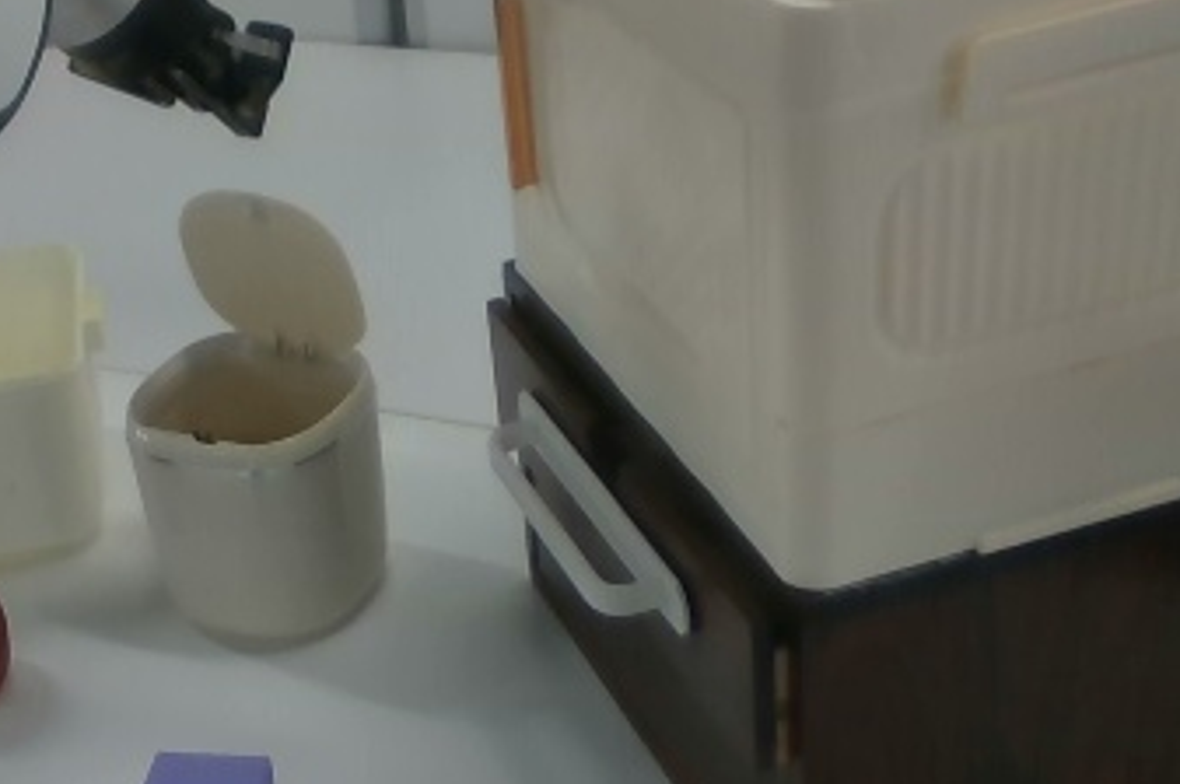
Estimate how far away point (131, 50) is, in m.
0.99
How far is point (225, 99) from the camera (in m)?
1.09
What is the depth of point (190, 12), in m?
1.00
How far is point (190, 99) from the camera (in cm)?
109.9
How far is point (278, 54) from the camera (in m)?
1.04
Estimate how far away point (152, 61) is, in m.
1.00
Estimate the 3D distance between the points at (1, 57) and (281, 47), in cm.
21.2
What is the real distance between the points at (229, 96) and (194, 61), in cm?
4.7
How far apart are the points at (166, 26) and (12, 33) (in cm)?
14.4
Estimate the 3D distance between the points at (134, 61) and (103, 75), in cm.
2.3
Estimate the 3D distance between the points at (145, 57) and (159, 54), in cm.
0.7
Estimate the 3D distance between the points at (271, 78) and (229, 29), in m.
0.03
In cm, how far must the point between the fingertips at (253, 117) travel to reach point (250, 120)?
1.6
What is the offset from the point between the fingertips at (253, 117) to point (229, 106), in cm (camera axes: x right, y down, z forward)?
-1.1, 0.3, -4.6
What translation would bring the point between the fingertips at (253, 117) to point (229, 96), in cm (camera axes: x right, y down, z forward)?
-1.1, 0.0, -5.4
